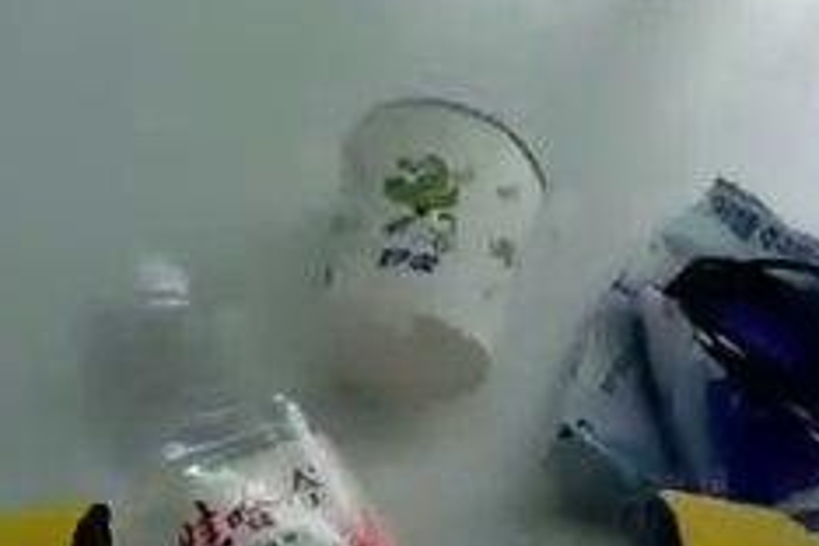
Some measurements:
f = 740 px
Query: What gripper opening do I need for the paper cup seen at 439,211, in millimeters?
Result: Around 55 mm across.
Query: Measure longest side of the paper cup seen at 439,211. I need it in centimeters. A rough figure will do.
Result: 9 cm end to end.
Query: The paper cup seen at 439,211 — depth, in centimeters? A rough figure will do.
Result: Roughly 22 cm from the viewpoint.
